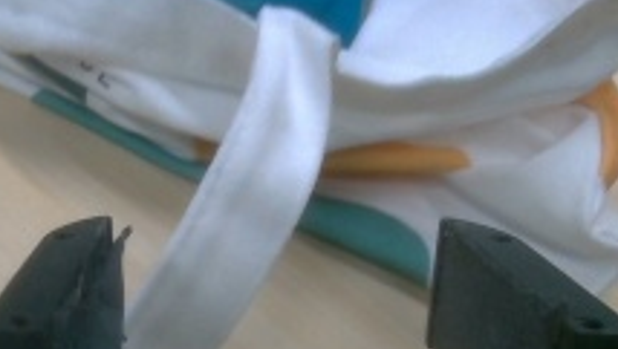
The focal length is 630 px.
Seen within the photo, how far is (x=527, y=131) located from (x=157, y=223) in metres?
0.120

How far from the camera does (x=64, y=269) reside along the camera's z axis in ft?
0.257

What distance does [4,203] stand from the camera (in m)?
0.204

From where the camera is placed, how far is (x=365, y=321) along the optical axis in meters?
0.193

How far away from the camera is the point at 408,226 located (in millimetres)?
205

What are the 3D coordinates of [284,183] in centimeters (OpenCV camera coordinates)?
(-0.6, 0.2, 13.4)

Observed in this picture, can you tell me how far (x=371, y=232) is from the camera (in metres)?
0.203

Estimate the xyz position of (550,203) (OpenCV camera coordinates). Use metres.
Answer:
(0.070, 0.009, 0.196)

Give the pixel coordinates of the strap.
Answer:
[261, 145]

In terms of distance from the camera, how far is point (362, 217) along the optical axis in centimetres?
20.7

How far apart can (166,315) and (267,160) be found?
0.039 m

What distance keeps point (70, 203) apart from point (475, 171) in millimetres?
133

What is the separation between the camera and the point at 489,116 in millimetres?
196

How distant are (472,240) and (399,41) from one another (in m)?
0.135

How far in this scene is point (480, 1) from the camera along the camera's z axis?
22.9 centimetres
